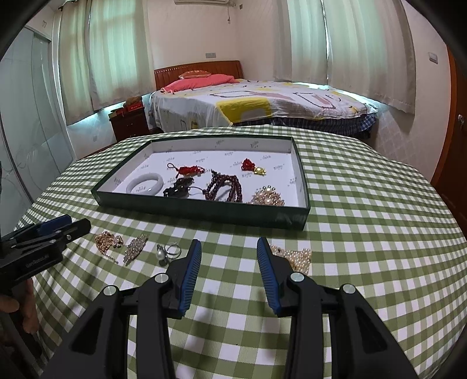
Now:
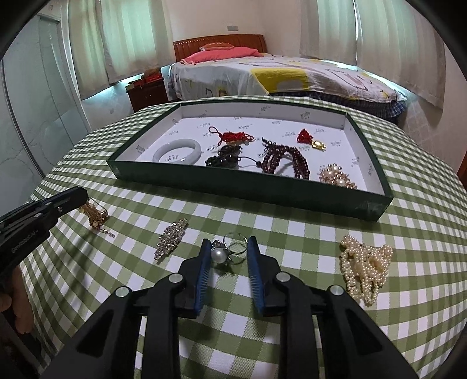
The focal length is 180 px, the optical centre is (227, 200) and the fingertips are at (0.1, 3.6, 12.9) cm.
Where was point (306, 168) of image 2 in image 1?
[240, 192]
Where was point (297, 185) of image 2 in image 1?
[229, 207]
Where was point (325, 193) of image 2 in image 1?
[251, 211]
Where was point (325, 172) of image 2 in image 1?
[259, 194]
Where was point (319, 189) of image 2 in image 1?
[246, 208]
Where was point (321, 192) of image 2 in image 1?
[248, 211]
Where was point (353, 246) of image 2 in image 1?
[273, 251]
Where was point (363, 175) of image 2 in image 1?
[297, 192]
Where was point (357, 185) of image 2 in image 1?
[285, 202]
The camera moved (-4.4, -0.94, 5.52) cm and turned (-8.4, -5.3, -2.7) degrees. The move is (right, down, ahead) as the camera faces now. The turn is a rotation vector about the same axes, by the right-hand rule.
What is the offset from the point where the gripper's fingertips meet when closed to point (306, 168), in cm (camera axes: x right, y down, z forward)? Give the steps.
In image 1: (240, 192)
Lens distortion: too large to triangulate
Depth by eye ≈ 17.2 cm
Right of the camera ≈ 8.2 cm
Down from the camera ≈ -3.4 cm
Offset = (right, down, depth) - fingertips = (8.2, -3.4, 17.2) - (0.1, 3.6, 12.9) = (8.1, -7.0, 4.3) cm
Between the fingers? no
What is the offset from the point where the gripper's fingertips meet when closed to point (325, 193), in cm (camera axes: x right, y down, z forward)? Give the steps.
In image 1: (251, 211)
Lens distortion: too large to triangulate
Depth by eye ≈ 13.0 cm
Right of the camera ≈ 7.9 cm
Down from the camera ≈ -0.6 cm
Offset = (right, down, depth) - fingertips = (7.9, -0.6, 13.0) - (0.1, 3.6, 12.9) = (7.8, -4.2, 0.1) cm
Between the fingers? no
